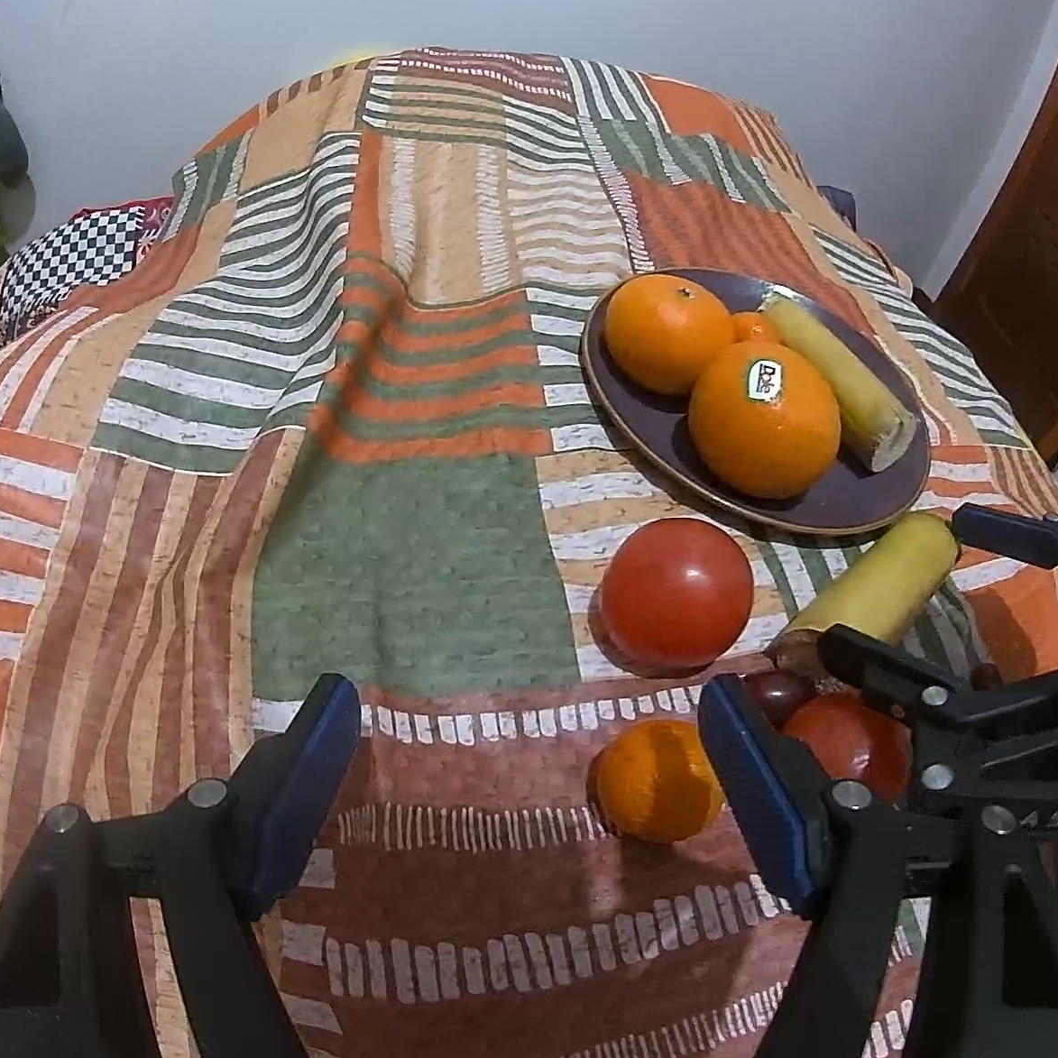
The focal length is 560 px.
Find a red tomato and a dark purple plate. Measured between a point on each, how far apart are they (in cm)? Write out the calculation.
Red tomato: pixel (677, 587), depth: about 15.7 cm
Dark purple plate: pixel (848, 502), depth: about 22.6 cm
Gap in the image plane: about 10.7 cm
Depth gap = 22.6 - 15.7 = 6.9 cm
Straight-line distance = sqrt(gap in the image plane^2 + depth gap^2) = sqrt(10.7^2 + 6.9^2) = 12.7 cm
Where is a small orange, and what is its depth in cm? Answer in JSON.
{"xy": [667, 327], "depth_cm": 22.6}
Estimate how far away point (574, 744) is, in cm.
16.3
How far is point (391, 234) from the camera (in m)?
0.275
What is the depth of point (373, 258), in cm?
24.5
